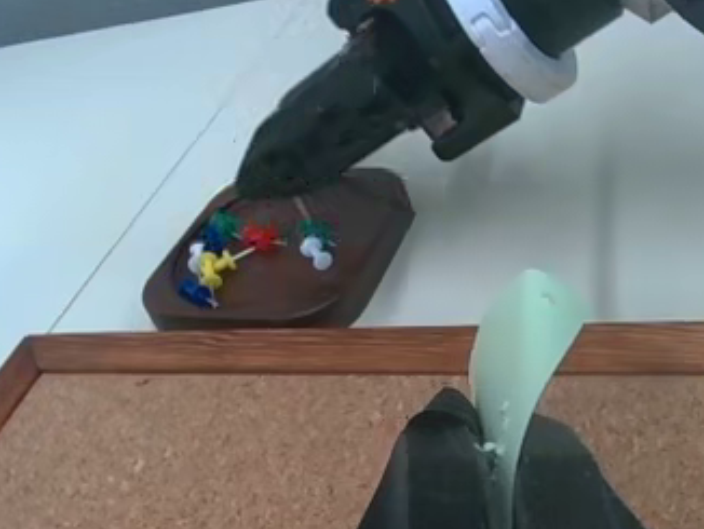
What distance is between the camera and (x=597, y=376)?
22.0 cm

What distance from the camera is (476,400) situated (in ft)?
0.301

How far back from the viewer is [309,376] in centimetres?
26.0

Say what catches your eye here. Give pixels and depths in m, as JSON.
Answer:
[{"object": "pale green paper note", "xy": [525, 333], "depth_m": 0.093}]

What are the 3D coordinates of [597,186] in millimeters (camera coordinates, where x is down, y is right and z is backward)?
(-29, 94, -325)

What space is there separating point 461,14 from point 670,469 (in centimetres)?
13.4

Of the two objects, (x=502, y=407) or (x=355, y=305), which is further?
(x=355, y=305)

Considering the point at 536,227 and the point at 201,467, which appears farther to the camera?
the point at 536,227

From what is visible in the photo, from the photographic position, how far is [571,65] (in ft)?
0.849

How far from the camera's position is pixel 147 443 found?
25.8 cm

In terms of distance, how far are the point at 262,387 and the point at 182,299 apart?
0.079m

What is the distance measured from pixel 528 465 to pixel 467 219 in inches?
10.44

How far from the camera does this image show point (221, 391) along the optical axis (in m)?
0.267

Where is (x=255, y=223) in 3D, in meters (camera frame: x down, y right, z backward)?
(-0.016, -0.038, -0.347)

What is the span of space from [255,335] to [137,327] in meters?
0.094

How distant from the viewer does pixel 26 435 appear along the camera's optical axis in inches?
11.06

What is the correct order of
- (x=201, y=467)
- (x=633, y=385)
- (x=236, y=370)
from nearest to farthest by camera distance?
(x=633, y=385) < (x=201, y=467) < (x=236, y=370)

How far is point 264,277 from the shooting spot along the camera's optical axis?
32.3 cm
